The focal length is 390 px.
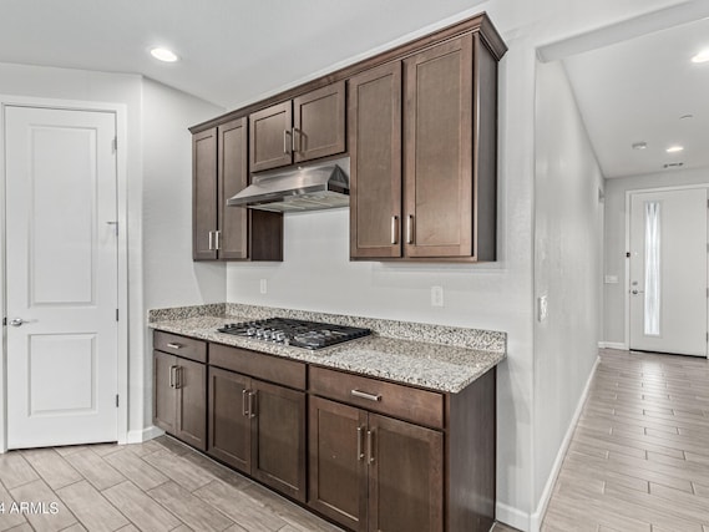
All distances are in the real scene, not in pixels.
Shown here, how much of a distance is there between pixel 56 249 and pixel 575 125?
162 inches

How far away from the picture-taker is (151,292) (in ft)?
10.2

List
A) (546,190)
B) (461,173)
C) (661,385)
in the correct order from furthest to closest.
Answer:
(661,385) → (546,190) → (461,173)

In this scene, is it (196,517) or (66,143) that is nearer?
(196,517)

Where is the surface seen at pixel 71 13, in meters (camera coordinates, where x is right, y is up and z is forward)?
(-1.57, 1.41, 2.26)

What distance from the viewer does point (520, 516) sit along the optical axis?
1982 mm

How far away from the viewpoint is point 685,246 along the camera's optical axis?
5.50 metres

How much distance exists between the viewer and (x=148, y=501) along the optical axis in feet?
7.47

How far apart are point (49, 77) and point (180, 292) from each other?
1784 mm

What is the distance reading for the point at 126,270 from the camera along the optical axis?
9.91 ft

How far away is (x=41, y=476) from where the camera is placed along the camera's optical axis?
2.55 metres

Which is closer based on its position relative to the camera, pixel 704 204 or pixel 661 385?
pixel 661 385

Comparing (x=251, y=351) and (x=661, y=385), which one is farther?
(x=661, y=385)

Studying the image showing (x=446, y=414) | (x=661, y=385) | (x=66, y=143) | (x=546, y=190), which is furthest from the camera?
(x=661, y=385)

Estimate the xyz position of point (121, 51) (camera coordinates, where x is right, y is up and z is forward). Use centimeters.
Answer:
(-154, 142, 267)

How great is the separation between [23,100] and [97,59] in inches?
24.8

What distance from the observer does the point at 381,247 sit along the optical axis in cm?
215

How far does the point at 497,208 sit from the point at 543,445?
53.4 inches

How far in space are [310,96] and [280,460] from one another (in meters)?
2.17

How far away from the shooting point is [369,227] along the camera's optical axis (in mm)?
2196

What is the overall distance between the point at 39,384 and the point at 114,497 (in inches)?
45.5

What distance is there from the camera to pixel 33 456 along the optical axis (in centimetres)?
281

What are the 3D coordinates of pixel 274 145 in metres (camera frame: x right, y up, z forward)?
(-0.55, 0.83, 2.73)
